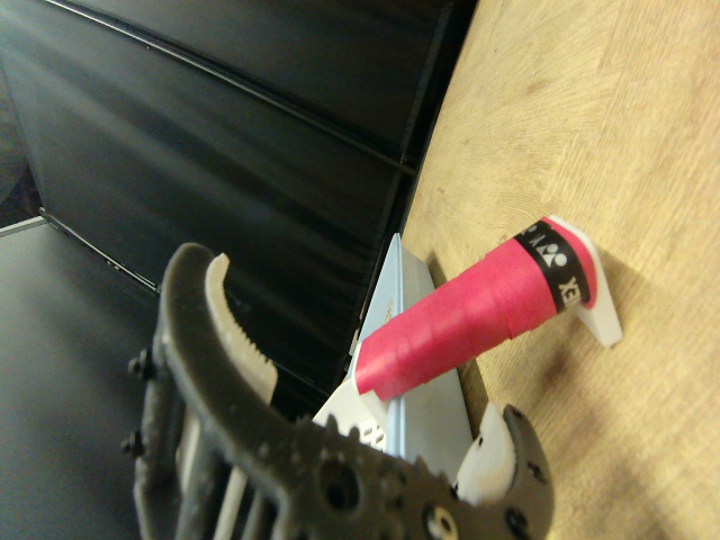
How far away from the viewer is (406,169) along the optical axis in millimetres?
643
